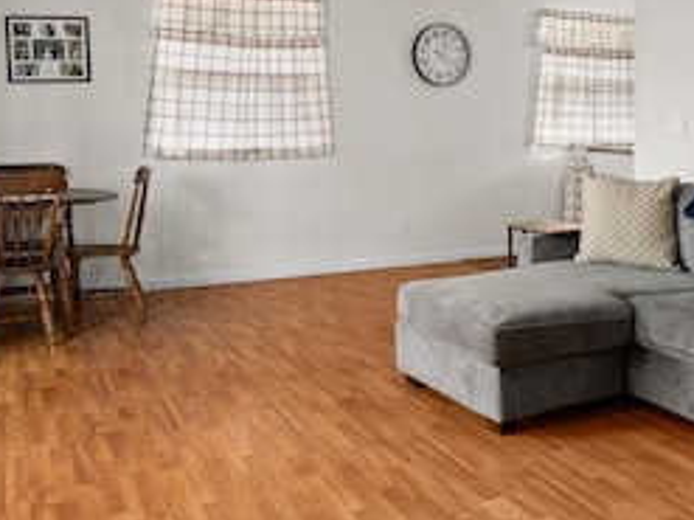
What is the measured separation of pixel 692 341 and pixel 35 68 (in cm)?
446

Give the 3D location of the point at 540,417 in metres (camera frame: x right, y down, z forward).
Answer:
(0.77, 0.60, 3.42)

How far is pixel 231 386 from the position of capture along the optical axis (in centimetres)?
404

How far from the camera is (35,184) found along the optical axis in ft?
15.7

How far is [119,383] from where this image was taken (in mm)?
4183

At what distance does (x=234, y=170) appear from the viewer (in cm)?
625

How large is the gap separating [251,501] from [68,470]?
723 millimetres

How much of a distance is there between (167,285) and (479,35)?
297 centimetres

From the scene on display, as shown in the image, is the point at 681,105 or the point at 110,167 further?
the point at 110,167

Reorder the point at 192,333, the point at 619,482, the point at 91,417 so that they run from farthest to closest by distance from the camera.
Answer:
the point at 192,333
the point at 91,417
the point at 619,482

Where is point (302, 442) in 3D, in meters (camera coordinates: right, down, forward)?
(-0.14, 0.64, 3.35)

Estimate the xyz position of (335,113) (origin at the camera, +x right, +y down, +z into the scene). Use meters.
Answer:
(-0.06, -1.09, 6.43)

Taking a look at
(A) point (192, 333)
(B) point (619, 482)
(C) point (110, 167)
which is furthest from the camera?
(C) point (110, 167)

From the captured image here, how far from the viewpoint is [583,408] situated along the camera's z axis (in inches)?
137

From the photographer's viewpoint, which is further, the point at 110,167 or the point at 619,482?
the point at 110,167

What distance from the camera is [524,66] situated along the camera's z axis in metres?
6.90

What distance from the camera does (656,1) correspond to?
4.51 m

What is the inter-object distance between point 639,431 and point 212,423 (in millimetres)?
1631

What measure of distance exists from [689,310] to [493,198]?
4.00m

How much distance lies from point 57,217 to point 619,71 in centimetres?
468

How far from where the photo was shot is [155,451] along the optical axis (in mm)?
3364

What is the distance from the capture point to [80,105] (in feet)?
19.3

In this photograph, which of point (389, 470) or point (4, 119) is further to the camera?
point (4, 119)
